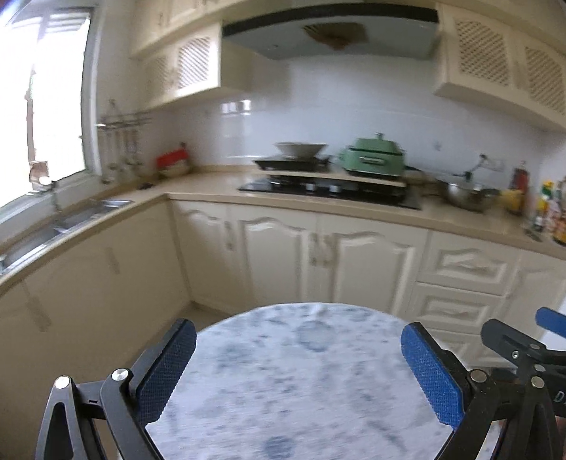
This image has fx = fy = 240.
Tell me the distance from the viewpoint to point (x=194, y=131). In cm, please. Round it.
Answer: 173
Distance of point (x=194, y=131) relative to point (x=406, y=93) in cm? Round it.
Answer: 148
Is the camera more than 200 cm away from point (x=394, y=218)? Return a boolean.
Answer: False
What's the camera's distance to point (x=101, y=195) in cm? Round it.
Answer: 119
What's the 3D distance point (x=382, y=75) to point (x=377, y=164) in cm? Round it.
Answer: 62
Range to point (x=145, y=115) in cm? Round it.
Answer: 138
is point (x=382, y=75) nearer to camera compared to point (x=377, y=164)
Return a boolean.
Answer: False
